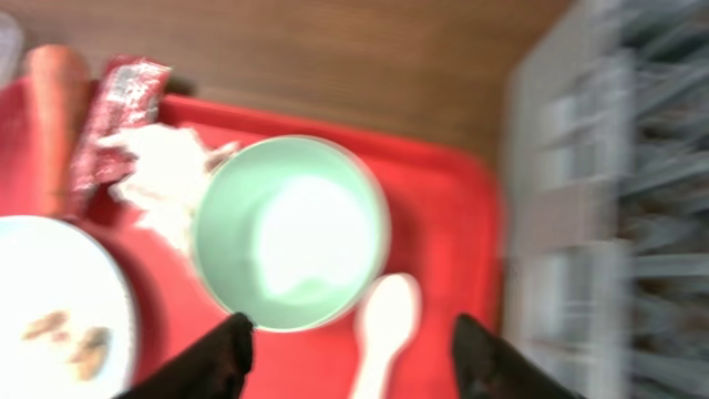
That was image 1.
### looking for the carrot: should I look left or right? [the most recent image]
Left.

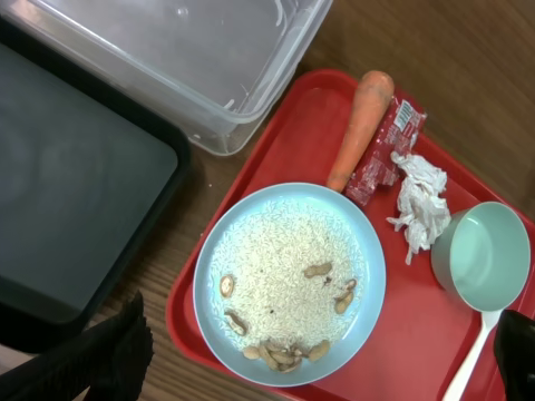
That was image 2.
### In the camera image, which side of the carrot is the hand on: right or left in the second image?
Left.

